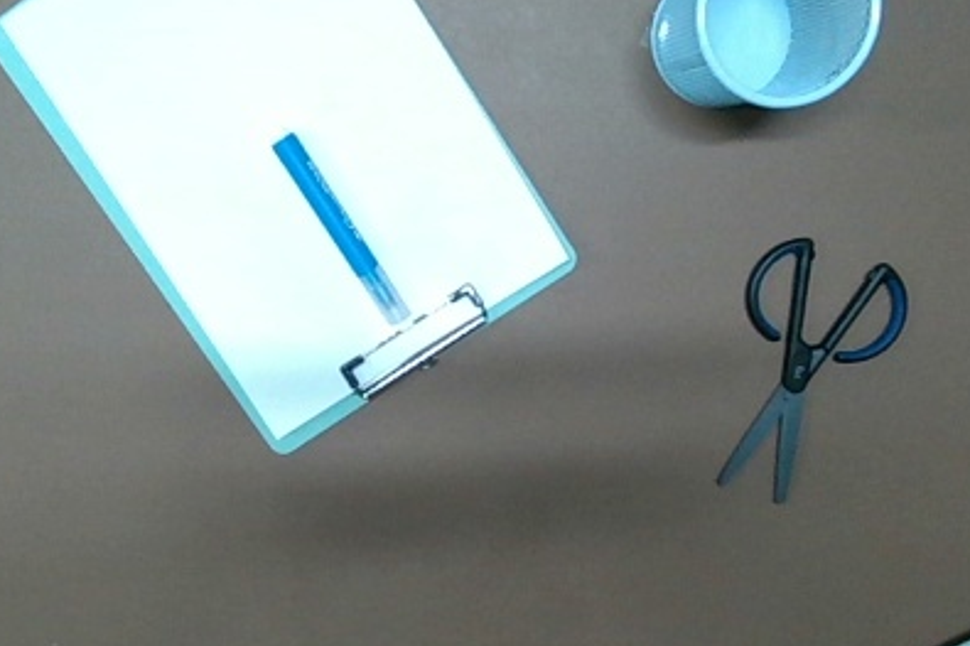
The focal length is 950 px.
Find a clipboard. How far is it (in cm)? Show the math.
Pixel: (241, 20)
Endpoints: (131, 246), (433, 35)
Span in the image = sqrt((433 - 131)^2 + (246 - 35)^2) = 368 px
Physical span: about 21.8 cm
Distance = focal length * physical span / span in the image = 950 * 21.8 / 368 = 56.3 cm
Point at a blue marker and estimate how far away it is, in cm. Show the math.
Pixel: (291, 151)
Endpoints: (283, 140), (401, 322)
Span in the image = sqrt((401 - 283)^2 + (322 - 140)^2) = 217 px
Physical span: about 12.7 cm
Distance = focal length * physical span / span in the image = 950 * 12.7 / 217 = 55.6 cm
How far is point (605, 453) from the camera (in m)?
0.590
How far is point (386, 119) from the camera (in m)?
0.557
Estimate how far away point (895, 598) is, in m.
0.602
